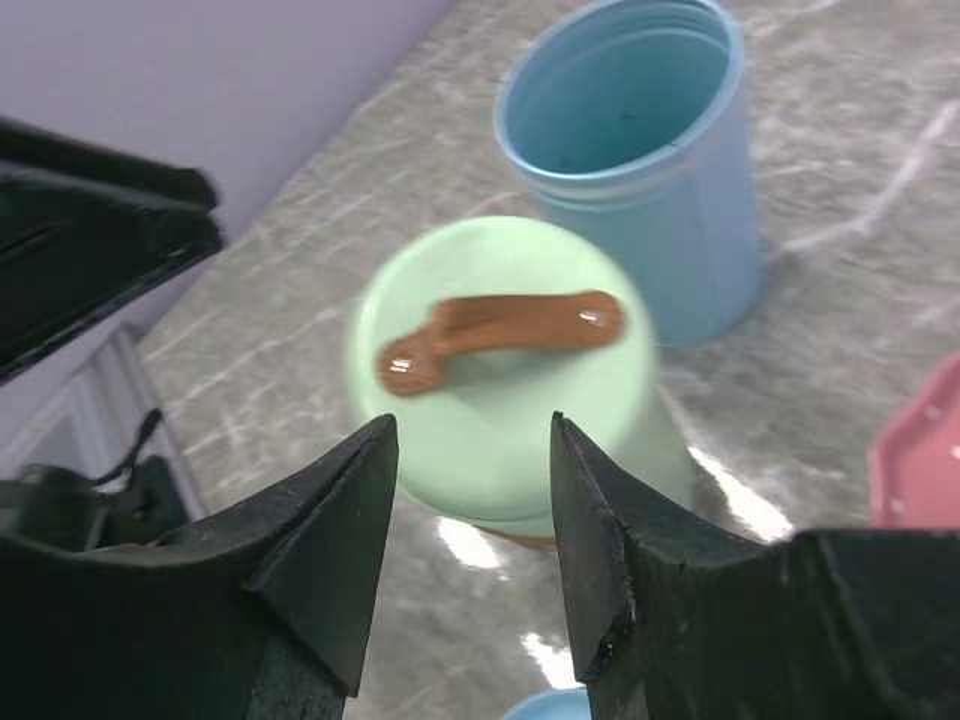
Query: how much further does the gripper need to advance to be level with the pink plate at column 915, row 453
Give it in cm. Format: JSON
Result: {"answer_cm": 5.8}
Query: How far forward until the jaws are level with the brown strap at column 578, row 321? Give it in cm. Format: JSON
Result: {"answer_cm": 5.0}
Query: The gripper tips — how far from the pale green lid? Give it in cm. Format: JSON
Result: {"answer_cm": 3.8}
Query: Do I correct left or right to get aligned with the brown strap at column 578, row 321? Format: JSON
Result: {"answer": "right"}
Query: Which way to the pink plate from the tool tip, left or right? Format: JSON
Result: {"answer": "right"}
